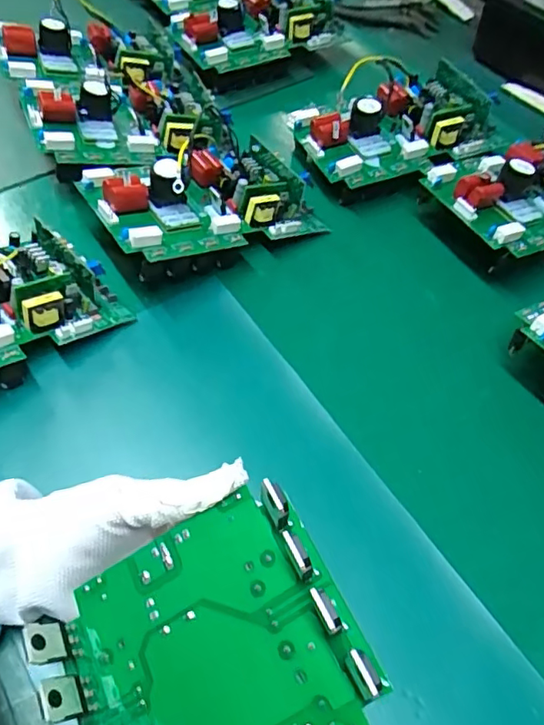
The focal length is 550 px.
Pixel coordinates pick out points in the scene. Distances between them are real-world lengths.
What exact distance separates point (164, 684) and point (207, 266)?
1.022ft

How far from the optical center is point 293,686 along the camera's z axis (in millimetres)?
197

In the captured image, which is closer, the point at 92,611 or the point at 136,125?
the point at 92,611

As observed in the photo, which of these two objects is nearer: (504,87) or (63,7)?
(63,7)

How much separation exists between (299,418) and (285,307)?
0.446ft

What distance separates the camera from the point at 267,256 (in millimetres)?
477

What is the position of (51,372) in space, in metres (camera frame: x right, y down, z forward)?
(-0.153, 0.007, 0.380)

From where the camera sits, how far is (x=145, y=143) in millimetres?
490

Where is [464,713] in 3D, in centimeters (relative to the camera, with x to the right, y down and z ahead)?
(9.9, 18.0, 27.6)

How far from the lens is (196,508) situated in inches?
9.27

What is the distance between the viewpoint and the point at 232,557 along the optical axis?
226 mm

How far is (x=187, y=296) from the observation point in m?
0.431

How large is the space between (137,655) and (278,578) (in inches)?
2.61

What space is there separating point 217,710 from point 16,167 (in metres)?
0.483

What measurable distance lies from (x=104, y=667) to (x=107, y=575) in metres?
0.036

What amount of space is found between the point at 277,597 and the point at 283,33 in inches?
23.50

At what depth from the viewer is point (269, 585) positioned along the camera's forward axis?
0.713 ft

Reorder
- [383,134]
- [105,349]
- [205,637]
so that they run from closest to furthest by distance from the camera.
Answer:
[205,637]
[105,349]
[383,134]

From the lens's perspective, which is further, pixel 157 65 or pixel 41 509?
pixel 157 65

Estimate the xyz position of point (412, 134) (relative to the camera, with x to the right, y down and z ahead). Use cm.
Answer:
(12.7, -20.6, 51.1)

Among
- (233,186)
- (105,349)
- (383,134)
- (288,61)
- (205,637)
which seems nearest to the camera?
(205,637)

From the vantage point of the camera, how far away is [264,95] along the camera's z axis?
0.610 metres

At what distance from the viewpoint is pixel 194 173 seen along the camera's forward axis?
0.460 m
